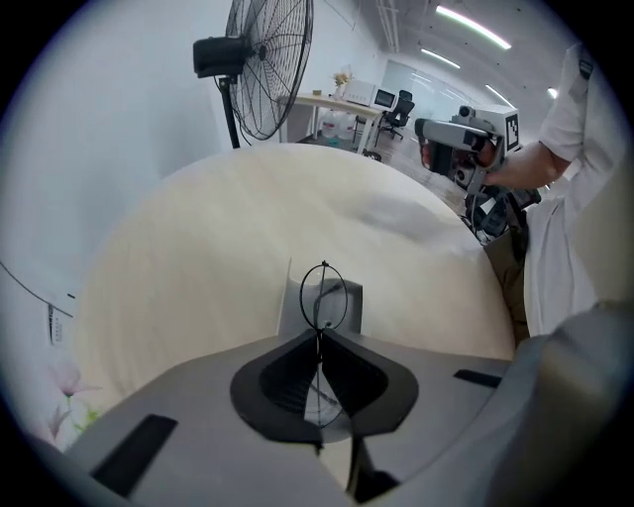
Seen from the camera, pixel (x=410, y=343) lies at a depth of 16.1 centimeters.
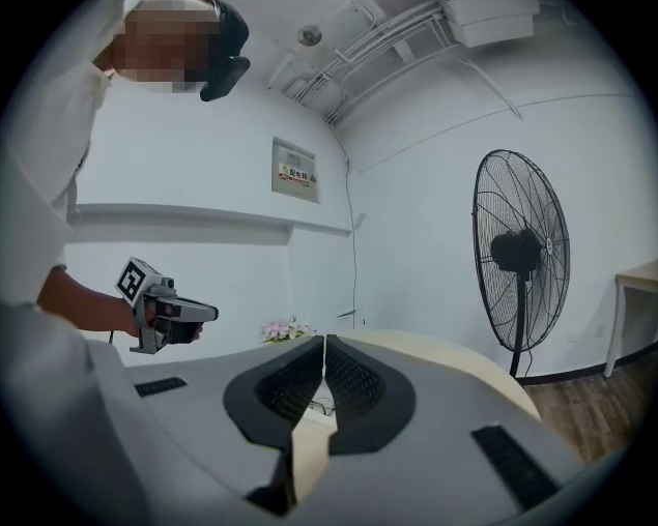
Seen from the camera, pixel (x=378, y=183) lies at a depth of 147.7 centimeters.
